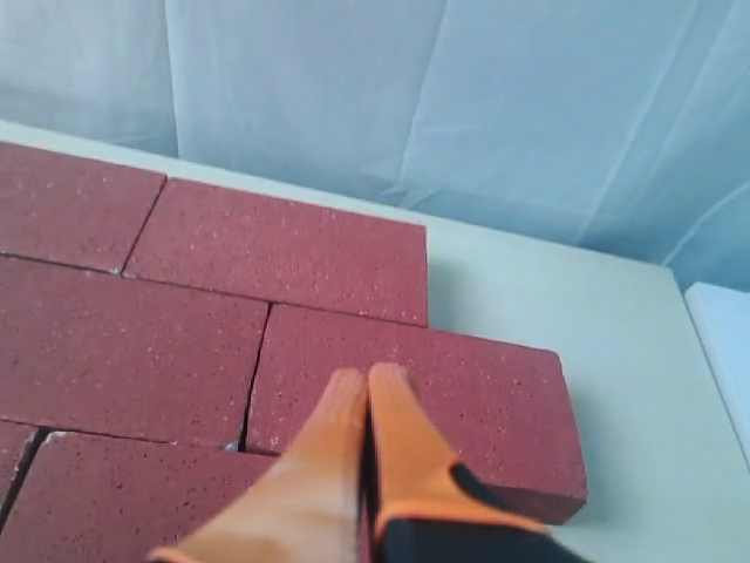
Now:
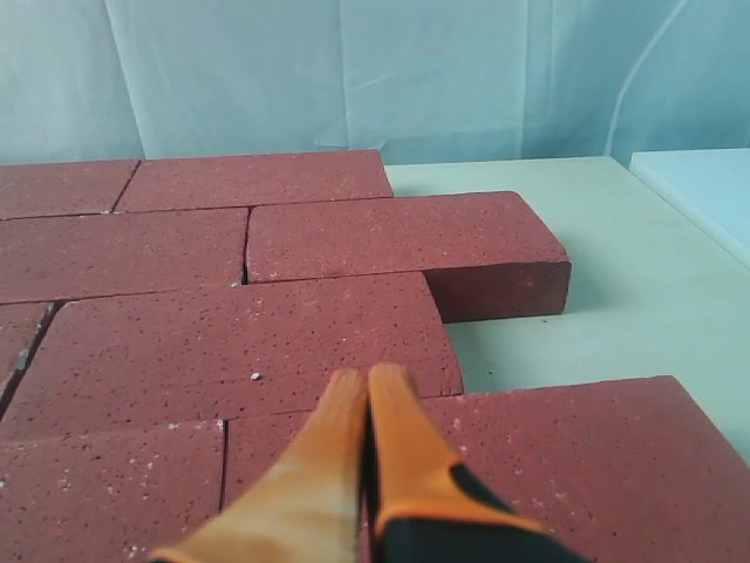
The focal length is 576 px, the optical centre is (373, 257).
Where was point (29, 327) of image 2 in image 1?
[6, 469]
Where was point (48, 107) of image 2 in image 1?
[78, 53]
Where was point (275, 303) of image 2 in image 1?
hidden
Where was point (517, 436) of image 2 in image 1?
out of view
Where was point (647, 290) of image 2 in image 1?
[653, 509]
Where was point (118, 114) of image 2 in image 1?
[156, 82]
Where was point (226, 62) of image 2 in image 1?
[289, 65]
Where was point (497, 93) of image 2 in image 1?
[577, 177]
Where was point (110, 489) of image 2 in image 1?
out of view
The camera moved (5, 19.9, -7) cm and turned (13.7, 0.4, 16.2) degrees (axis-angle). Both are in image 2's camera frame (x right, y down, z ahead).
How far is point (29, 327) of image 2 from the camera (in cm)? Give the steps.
In image 1: (6, 469)
Lens distortion: small
Without the rotation = (6, 469) rotated by (-13.7, -0.4, -16.2) degrees = (49, 761)
Shift in y = 761 - 327 = 434 px
Pixels from centre = 761 - 257 = 504 px
Depth = (focal length × move down - pixels from centre × move ahead) / shift = (576 × 19.9 - 504 × (-7)) / 434 = (11462.4 - (-3528)) / 434 = 14990.4 / 434 = 34.5 cm
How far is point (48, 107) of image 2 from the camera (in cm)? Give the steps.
In image 1: (78, 53)
Lens distortion: small
Without the rotation = (78, 53) rotated by (-13.7, -0.4, -16.2) degrees = (59, 282)
Shift in y = 282 - 107 = 175 px
Pixels from centre = 282 - 257 = 25 px
Depth = (focal length × move down - pixels from centre × move ahead) / shift = (576 × 19.9 - 25 × (-7)) / 175 = (11462.4 - (-175)) / 175 = 11637.4 / 175 = 66.5 cm
